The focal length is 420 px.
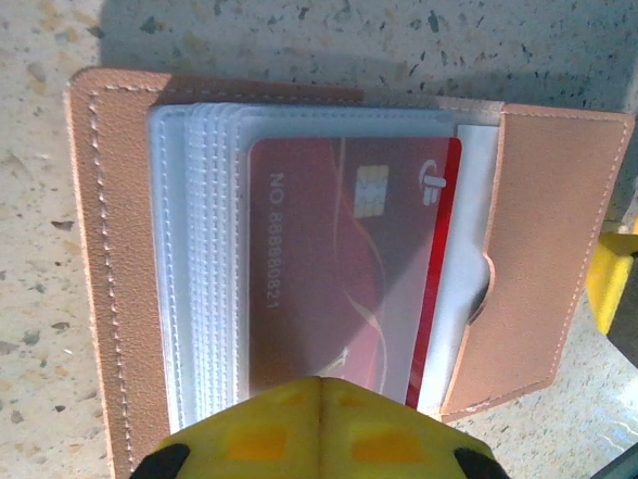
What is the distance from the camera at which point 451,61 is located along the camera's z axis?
0.111m

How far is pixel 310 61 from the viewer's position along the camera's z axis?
8.9 cm

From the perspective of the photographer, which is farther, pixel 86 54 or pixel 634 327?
pixel 634 327

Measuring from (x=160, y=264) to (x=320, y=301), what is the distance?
33 millimetres

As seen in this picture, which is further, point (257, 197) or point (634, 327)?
point (634, 327)

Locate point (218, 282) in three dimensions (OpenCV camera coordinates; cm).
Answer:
(-1.9, 0.8, 8.0)

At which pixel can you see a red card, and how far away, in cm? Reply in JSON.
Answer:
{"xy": [336, 268], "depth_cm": 8.8}

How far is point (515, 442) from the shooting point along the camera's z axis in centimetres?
21.5

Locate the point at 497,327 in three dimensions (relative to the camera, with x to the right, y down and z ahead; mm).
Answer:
(57, 28, 134)

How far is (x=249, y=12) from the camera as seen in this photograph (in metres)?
0.080

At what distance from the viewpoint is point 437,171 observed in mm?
97

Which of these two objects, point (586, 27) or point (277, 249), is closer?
point (277, 249)

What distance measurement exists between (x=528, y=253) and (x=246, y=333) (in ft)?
0.305

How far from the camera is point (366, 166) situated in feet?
0.280

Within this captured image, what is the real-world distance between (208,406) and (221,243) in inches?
1.53

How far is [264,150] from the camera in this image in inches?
2.85

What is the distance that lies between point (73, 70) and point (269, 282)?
4.9 cm

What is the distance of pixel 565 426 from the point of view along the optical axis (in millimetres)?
248
